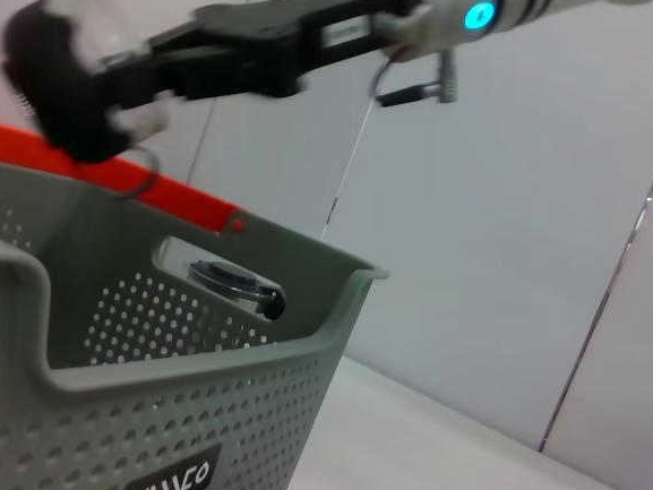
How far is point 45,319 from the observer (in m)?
0.17

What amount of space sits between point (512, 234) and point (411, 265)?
143 mm

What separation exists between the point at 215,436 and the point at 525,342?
27.72 inches

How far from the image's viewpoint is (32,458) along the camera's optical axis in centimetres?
19.4

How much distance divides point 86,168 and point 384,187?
573mm

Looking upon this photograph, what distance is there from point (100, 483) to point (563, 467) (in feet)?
2.47

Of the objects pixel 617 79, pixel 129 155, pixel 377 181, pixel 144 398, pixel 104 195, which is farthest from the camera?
pixel 377 181

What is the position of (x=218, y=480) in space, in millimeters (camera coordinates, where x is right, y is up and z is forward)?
(-47, -102, 298)

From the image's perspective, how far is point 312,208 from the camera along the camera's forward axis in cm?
96.4

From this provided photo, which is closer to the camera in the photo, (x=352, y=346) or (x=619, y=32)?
(x=619, y=32)

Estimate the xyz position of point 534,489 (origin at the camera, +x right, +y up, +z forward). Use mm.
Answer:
(221, -260, 742)

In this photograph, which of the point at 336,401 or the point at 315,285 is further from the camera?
the point at 336,401

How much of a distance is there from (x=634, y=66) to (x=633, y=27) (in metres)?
0.05

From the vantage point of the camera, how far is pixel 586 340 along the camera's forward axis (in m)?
0.88

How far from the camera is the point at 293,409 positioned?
1.161 feet

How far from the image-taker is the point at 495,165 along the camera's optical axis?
942 millimetres

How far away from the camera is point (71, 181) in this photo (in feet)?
1.60

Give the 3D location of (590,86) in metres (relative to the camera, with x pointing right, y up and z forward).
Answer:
(0.336, 0.202, 0.901)

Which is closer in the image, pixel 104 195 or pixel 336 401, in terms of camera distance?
pixel 104 195

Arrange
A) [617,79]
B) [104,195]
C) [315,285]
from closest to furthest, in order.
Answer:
[315,285] < [104,195] < [617,79]

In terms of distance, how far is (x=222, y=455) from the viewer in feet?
0.96

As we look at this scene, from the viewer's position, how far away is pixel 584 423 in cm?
87.8

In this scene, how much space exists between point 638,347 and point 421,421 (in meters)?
0.28
